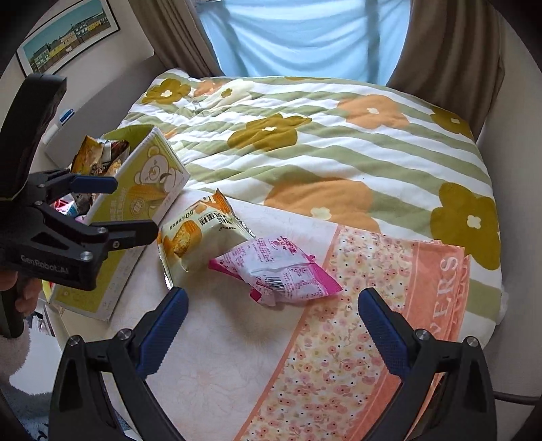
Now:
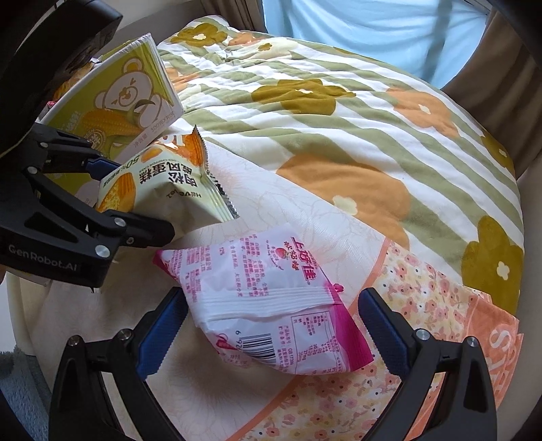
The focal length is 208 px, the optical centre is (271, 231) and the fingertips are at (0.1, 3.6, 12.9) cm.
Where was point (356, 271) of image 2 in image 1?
[321, 246]
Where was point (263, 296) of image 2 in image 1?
[272, 261]
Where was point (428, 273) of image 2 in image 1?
[372, 237]
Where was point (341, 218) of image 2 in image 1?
[308, 221]
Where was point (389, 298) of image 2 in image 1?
[346, 256]
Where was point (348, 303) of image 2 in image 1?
[320, 263]
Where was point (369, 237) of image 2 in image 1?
[326, 227]
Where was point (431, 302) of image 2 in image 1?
[376, 252]
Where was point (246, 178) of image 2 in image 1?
[248, 212]
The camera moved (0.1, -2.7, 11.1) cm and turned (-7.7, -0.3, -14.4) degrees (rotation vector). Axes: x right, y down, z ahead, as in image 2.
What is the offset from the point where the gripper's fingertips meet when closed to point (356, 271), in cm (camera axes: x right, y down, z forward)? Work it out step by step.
In image 1: (321, 246)
Lens distortion: small
Corrected for the turn = (321, 246) rotated by (7.7, 0.3, 14.4) degrees = (320, 230)
Parallax in y = 230 - 271 = -41 px
Pixels from centre = 230 - 231 = -1 px
Depth = (focal length × move down - pixels from centre × move ahead) / parallax = (208 × (-2.7) - (-1) × 11.1) / (-41) = (-561.6 - (-11.1)) / (-41) = -550.5 / (-41) = 13.4 cm
Right of the camera ≈ 5.9 cm
Down from the camera ≈ 2.8 cm
From the fingertips = (right, down, depth) - fingertips = (5.9, 2.8, 13.4) - (0.1, 3.6, 12.9) = (5.8, -0.8, 0.5) cm
Would the fingertips close on that exact spot? no
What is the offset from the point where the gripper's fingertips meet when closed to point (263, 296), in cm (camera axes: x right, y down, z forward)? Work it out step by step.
In image 1: (272, 261)
Lens distortion: small
Corrected for the turn = (272, 261) rotated by (7.7, 0.3, 14.4) degrees = (269, 233)
Parallax in y = 233 - 296 = -63 px
Pixels from centre = 233 - 231 = 2 px
Depth = (focal length × move down - pixels from centre × move ahead) / parallax = (208 × (-2.7) - 2 × 11.1) / (-63) = (-561.6 - 22.2) / (-63) = -583.8 / (-63) = 9.3 cm
Right of the camera = (x - centre x) × depth / focal length = (263 - 271) × 9.3 / 208 = -0.4 cm
Down from the camera = (y - centre y) × depth / focal length = (296 - 231) × 9.3 / 208 = 2.9 cm
From the fingertips = (right, down, depth) - fingertips = (-0.4, 2.9, 9.3) - (0.1, 3.6, 12.9) = (-0.5, -0.7, -3.6) cm
Would the fingertips close on that exact spot? maybe
